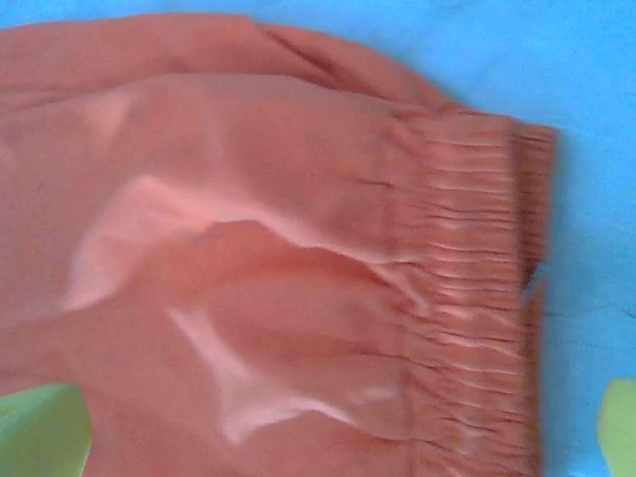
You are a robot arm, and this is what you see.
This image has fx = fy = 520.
I want to know how far the surface at (329, 132) is from the camera. Along the camera's viewing axis, the surface at (329, 132) is 18.3 cm out.
What depth would a depth sensor at the camera report for the surface at (355, 199)? The surface at (355, 199) sits 17.9 cm from the camera.
Need depth of the surface at (229, 148) from the camera. The scene depth at the surface at (229, 148) is 20.0 cm.
What is the depth value of the surface at (548, 253)? The estimated depth of the surface at (548, 253) from the camera is 18.5 cm.
